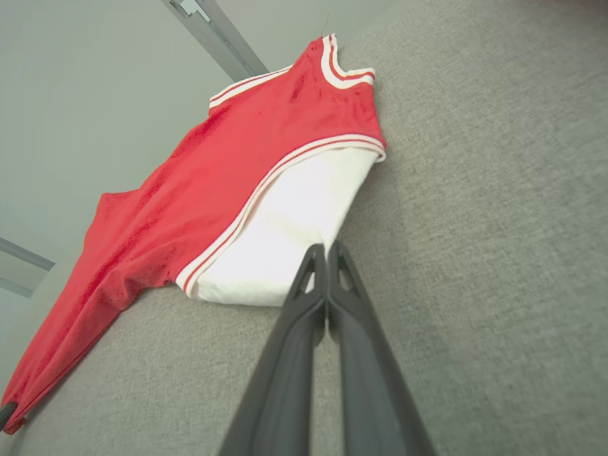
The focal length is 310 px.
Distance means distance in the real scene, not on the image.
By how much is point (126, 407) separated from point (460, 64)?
296mm

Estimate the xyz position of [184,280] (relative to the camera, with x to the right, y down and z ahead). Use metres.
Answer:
(-0.073, 0.033, 0.196)

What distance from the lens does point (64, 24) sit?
1.907 feet

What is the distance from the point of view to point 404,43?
0.783 feet

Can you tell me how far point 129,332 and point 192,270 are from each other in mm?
94

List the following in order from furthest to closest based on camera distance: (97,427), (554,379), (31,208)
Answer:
(31,208) > (97,427) > (554,379)

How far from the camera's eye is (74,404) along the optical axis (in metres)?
0.238

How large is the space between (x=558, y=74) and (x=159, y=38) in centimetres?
68.9

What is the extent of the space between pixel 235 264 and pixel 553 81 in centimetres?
18.1

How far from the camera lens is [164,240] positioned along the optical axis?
0.252m

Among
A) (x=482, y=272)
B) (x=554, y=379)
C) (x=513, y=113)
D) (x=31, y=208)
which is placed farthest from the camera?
(x=31, y=208)

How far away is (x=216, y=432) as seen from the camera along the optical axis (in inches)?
5.94

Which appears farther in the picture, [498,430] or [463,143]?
[463,143]

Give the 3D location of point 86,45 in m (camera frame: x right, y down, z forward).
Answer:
(-0.424, -0.357, 0.611)

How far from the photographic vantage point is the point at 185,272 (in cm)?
20.0

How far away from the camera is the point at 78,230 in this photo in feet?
3.290

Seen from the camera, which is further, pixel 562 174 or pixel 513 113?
pixel 513 113

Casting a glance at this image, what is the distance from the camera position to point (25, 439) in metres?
0.265

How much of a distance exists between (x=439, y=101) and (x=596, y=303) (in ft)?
0.426

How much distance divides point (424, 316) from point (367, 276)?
3.2 cm

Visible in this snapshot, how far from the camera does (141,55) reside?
2.080 feet

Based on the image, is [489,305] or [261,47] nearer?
[489,305]

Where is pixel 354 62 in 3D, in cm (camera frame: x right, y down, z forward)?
(4.5, -14.6, 27.3)
